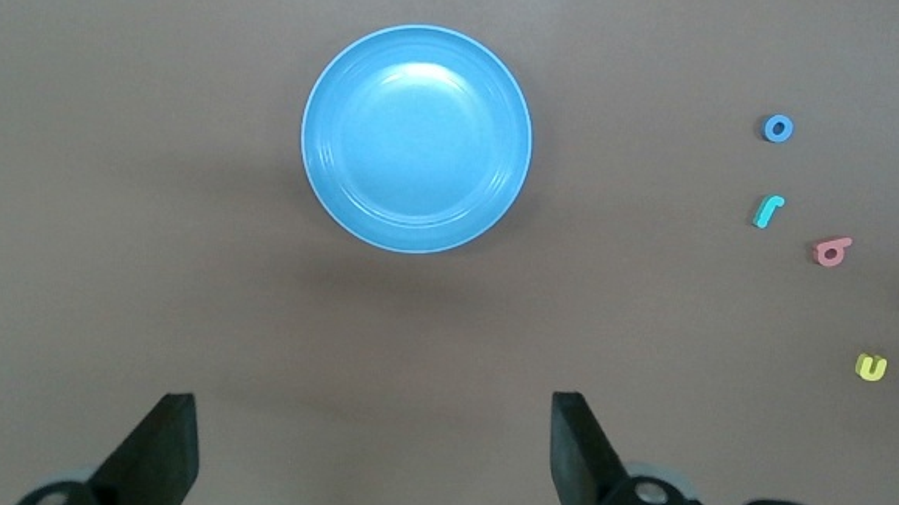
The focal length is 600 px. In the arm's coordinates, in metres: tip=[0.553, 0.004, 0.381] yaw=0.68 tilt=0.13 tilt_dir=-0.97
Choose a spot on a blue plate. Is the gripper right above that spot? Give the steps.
Blue plate: pixel (416, 142)
Where the gripper would land: (406, 156)
Gap right in the image ≈ 0.010 m
Gap up in the image ≈ 0.012 m
Image right, in the arm's axes = (cos(yaw), sin(yaw)) = (cos(0.68), sin(0.68)) = (0.778, 0.629)
Image up, in the arm's axes = (-sin(yaw), cos(yaw)) = (-0.629, 0.778)
Move = gap right × image right + gap up × image up = 0.010 × (0.778, 0.629) + 0.012 × (-0.629, 0.778) = (0.000, 0.016) m
Goal = tip + move = (0.553, 0.004) + (0.000, 0.016) = (0.553, 0.020) m
Length of the move = √(0.000² + 0.016²) = 0.016 m
Lined up (within 0.02 m)? 0.016 < 0.02, so yes
